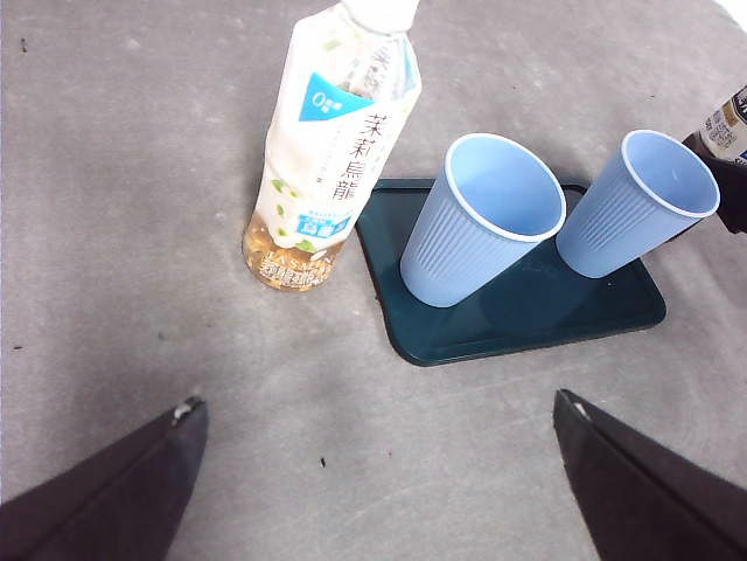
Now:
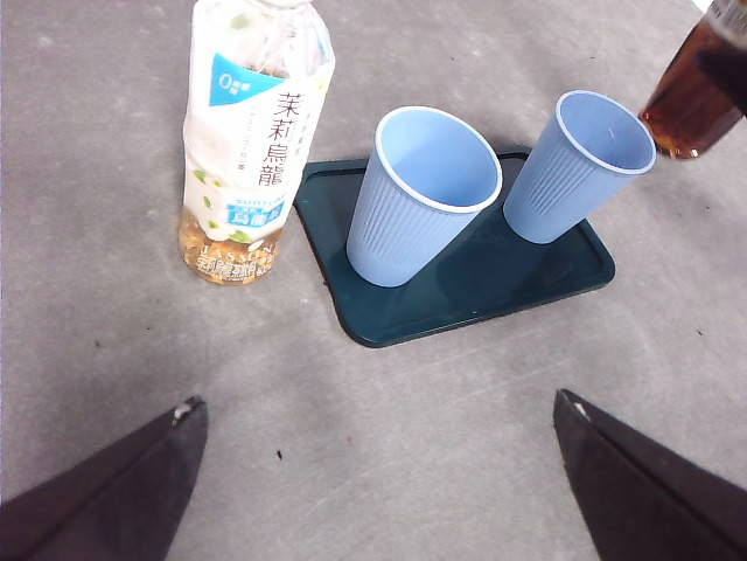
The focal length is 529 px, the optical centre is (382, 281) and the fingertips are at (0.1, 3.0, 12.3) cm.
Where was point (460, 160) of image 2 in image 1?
[525, 189]
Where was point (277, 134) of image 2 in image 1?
[358, 153]
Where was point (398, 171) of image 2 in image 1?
[465, 194]
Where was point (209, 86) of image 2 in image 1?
[301, 102]
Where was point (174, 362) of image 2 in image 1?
[230, 361]
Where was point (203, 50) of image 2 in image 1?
[299, 68]
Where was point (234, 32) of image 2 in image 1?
[326, 52]
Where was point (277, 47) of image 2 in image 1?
[367, 70]
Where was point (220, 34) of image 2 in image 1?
[313, 54]
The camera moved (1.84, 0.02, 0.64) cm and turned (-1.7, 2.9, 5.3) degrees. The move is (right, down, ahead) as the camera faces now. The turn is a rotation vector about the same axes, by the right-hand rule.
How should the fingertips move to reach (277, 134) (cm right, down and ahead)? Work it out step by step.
Match in image 1: (358, 153)
Lens distortion: small
With the camera's turn undone = (358, 153) rotated by (1.7, -2.9, -5.3) degrees = (318, 140)
Disparity in x = 318 - 277 = 41 px
Pixels from centre = 318 - 382 = -64 px
Depth = (focal length * move right - pixels from centre * move ahead) / disparity = (529 * 1.84 - (-64) * 0.64) / 41 = (973.36 - (-40.96)) / 41 = 1014.32 / 41 = 24.7 cm
Right of the camera = (x - centre x) * depth / focal length = (277 - 382) * 24.7 / 529 = -4.9 cm
Down from the camera = (y - centre y) * depth / focal length = (134 - 281) * 24.7 / 529 = -6.9 cm
From the fingertips = (right, down, depth) - fingertips = (-4.9, -6.9, 24.7) - (0.1, 3.0, 12.3) = (-5.0, -9.9, 12.4) cm
Is that point where the fingertips would close? no
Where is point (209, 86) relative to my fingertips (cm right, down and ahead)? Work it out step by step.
Match in image 1: (301, 102)
Lens distortion: small
With the camera's turn undone = (301, 102) rotated by (1.7, -2.9, -5.3) degrees = (255, 92)
Disparity in x = 255 - 209 = 46 px
Pixels from centre = 255 - 382 = -127 px
Depth = (focal length * move right - pixels from centre * move ahead) / disparity = (529 * 1.84 - (-127) * 0.64) / 46 = (973.36 - (-81.28)) / 46 = 1054.64 / 46 = 22.9 cm
Right of the camera = (x - centre x) * depth / focal length = (209 - 382) * 22.9 / 529 = -7.5 cm
Down from the camera = (y - centre y) * depth / focal length = (86 - 281) * 22.9 / 529 = -8.4 cm
From the fingertips = (right, down, depth) - fingertips = (-7.5, -8.4, 22.9) - (0.1, 3.0, 12.3) = (-7.6, -11.4, 10.6) cm
Is that point where the fingertips would close? no
